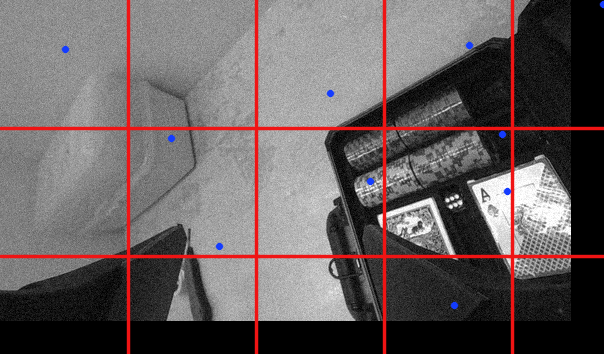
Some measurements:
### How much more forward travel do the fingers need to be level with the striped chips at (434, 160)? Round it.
14 centimetres

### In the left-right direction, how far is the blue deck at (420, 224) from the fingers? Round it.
right 15 centimetres

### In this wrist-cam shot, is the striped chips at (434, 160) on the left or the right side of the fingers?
right

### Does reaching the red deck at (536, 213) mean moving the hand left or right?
right

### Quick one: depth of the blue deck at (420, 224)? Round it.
33 centimetres

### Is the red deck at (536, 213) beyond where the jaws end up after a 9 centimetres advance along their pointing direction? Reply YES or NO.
NO

